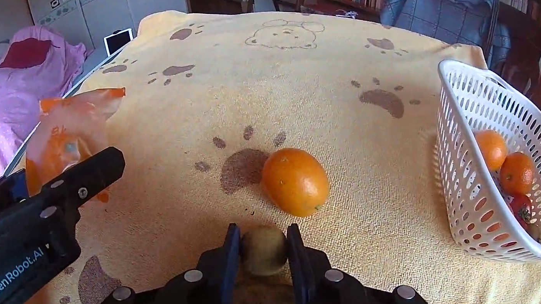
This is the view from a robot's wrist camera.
Question: If the bag at x=71, y=132 were pushed to the right in the image, would it end up nearer the photo's centre?
Answer: yes

Question: Is the bag at x=71, y=132 neither left of the centre nor in the exact middle of the photo?
Answer: no

